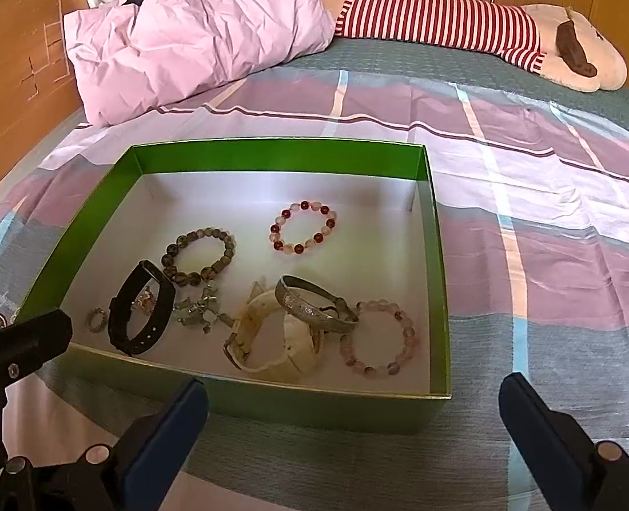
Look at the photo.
### Work out how far pixel 484,211 is from the camera's viewpoint. I need it in centimetres. Roughly is fine.
The depth is 32 cm.

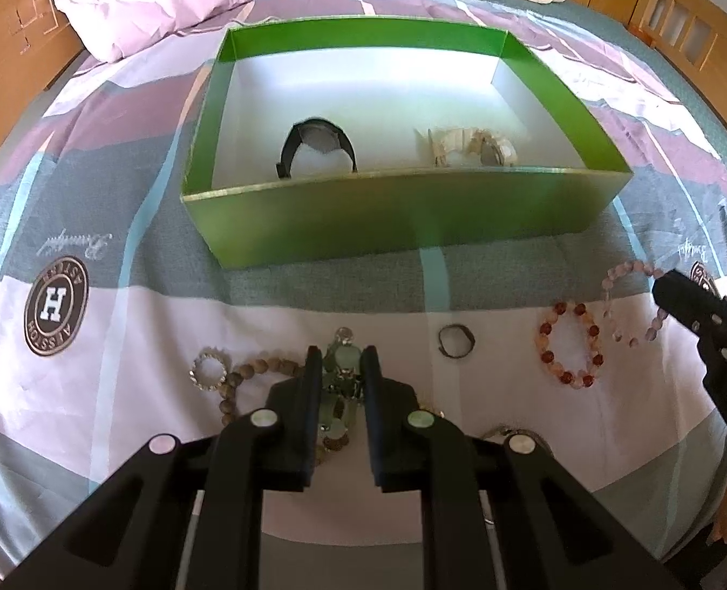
### Work out how far pixel 247,32 is from the camera's viewpoint. I need it in centimetres. Roughly is fine.
The depth is 21 cm.

